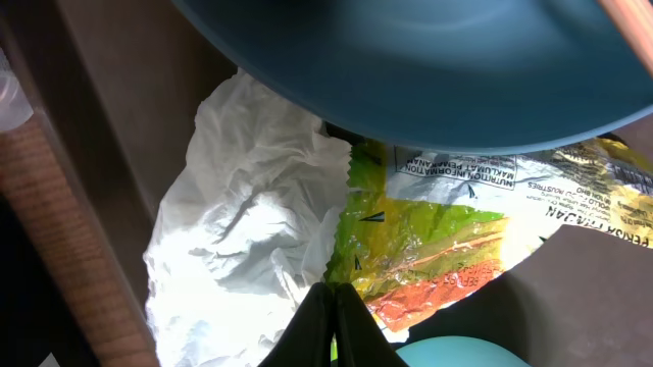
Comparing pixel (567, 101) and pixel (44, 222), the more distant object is pixel (44, 222).
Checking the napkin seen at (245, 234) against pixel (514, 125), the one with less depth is pixel (514, 125).
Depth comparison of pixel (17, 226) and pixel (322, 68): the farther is pixel (17, 226).
